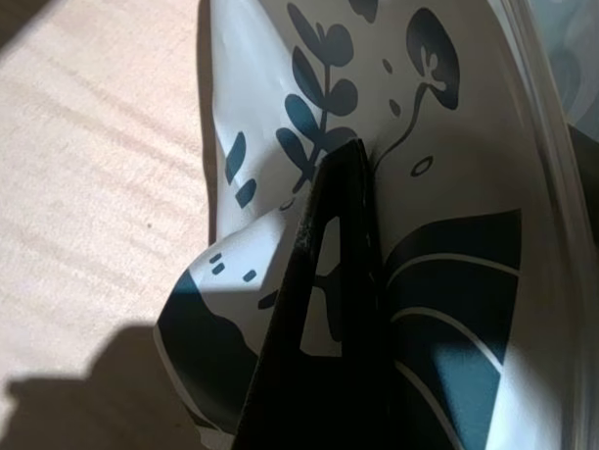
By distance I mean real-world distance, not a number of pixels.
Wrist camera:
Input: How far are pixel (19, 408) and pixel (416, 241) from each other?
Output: It's about 127 mm.
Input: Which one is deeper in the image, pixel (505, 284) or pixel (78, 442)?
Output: Pixel (78, 442) sits farther back.
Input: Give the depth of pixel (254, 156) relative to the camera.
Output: Around 188 mm.
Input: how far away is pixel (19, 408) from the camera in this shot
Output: Close to 175 mm.
